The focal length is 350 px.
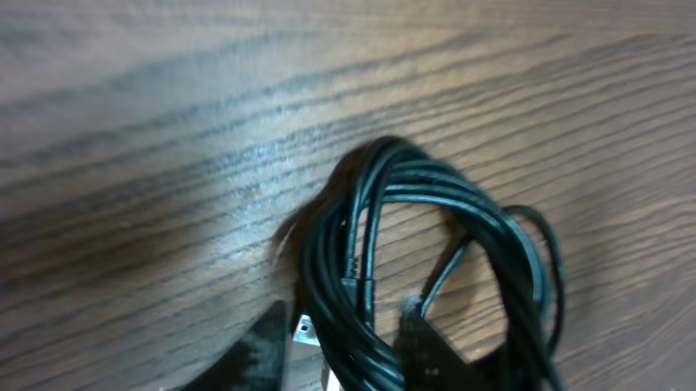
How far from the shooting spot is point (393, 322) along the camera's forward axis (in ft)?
0.53

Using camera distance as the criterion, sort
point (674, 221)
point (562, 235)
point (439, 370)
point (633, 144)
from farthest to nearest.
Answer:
point (674, 221)
point (633, 144)
point (562, 235)
point (439, 370)

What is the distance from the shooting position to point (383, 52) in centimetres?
15.7

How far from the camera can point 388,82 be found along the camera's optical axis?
158mm

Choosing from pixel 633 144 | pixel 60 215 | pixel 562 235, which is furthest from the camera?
pixel 633 144

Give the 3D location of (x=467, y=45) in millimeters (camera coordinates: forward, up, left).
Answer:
(178, 76, -60)

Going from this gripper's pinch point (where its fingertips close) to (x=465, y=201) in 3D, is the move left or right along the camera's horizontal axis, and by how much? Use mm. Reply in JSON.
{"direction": "right", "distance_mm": 53}

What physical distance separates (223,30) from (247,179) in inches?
2.18

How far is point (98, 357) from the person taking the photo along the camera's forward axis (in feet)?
0.37

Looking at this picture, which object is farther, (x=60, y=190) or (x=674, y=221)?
(x=674, y=221)

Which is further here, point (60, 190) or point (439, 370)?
point (60, 190)

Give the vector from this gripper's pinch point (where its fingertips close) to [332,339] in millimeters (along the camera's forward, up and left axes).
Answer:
(31, -18, 5)

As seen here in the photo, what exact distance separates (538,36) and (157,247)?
22.0 cm

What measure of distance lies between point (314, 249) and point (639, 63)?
0.869 ft

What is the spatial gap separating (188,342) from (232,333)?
15mm

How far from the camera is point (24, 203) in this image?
4.17 inches

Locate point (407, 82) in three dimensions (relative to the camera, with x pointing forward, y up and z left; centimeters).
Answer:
(16.3, 5.3, -2.7)

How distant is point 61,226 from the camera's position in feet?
0.36

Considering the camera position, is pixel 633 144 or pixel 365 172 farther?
pixel 633 144

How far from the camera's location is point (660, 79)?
0.827ft

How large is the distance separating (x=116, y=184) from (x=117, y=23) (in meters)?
0.05

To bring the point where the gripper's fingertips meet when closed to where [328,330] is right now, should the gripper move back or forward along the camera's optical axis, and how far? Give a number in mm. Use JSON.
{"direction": "forward", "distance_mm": 30}

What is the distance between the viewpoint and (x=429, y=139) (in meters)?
0.17

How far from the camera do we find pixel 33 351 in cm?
10.7

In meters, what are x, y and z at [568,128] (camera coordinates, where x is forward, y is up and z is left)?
(0.210, 0.040, -0.131)

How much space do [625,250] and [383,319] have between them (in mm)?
188

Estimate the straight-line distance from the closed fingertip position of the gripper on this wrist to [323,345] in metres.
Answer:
0.04
